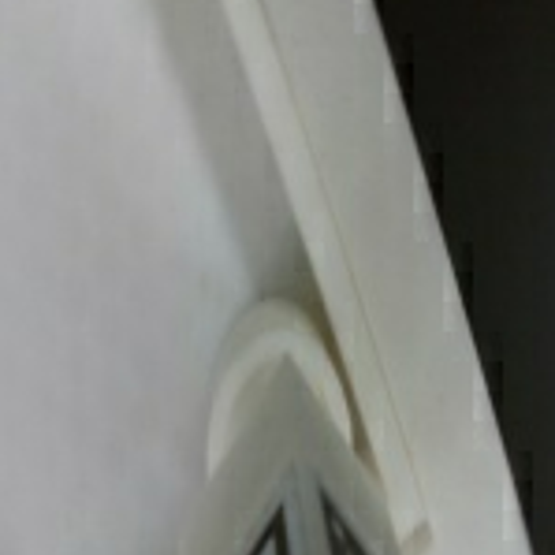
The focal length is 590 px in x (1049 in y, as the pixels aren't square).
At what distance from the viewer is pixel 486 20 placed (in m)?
0.154

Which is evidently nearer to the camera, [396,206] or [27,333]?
[396,206]

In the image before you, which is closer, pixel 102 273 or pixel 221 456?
pixel 221 456

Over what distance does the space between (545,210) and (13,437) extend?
0.143 metres

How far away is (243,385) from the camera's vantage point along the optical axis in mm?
126

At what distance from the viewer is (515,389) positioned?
163 mm

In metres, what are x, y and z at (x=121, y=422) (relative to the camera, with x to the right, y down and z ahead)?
(-0.040, 0.021, 0.151)

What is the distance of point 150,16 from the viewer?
0.471 feet

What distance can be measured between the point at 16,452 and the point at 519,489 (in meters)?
0.136

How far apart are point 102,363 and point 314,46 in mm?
70

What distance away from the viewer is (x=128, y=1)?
143 mm

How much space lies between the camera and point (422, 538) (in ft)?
0.439

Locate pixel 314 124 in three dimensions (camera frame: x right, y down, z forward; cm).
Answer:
(0.8, -1.8, 12.4)

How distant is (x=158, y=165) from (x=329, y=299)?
0.049 meters

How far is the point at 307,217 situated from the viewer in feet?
0.410

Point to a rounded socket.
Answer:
(270, 370)

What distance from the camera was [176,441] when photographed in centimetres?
15.2
